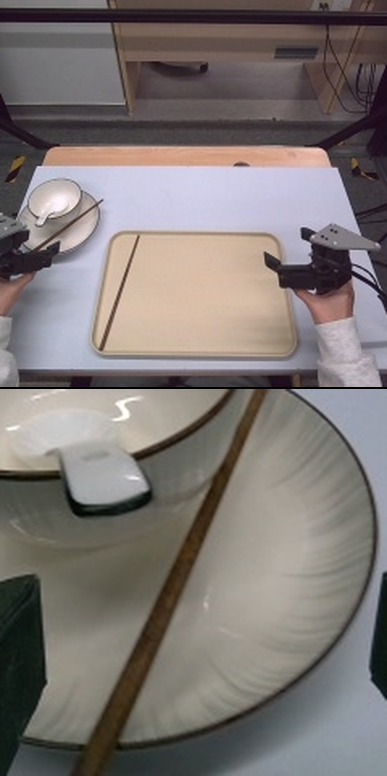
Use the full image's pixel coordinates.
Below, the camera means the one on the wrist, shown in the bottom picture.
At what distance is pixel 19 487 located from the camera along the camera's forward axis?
0.126 meters

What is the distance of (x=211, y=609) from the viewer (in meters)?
0.178

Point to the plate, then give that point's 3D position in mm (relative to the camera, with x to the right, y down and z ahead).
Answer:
[290,566], at (36, -6, 187)

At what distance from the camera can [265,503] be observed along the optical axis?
0.671ft

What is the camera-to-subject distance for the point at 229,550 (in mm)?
193

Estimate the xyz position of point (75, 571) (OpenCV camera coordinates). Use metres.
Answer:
(-0.045, -0.004, 0.186)

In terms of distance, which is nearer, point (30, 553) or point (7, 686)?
point (7, 686)

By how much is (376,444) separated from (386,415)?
23 mm

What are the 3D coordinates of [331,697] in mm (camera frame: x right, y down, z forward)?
(46, 39, 168)

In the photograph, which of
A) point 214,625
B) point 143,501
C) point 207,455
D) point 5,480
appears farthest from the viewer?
point 214,625

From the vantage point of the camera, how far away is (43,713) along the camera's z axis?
0.482ft

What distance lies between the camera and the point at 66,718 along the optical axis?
0.478 feet

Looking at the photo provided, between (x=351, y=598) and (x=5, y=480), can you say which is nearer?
(x=5, y=480)

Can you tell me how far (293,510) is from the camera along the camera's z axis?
0.200 meters

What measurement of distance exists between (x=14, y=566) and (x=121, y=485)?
0.102 m

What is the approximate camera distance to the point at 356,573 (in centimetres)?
16.3

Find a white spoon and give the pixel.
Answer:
[102,480]

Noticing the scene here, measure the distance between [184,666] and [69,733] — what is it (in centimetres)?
4.5

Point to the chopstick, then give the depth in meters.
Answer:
(166, 604), 0.144 meters

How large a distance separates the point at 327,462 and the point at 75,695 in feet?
0.423
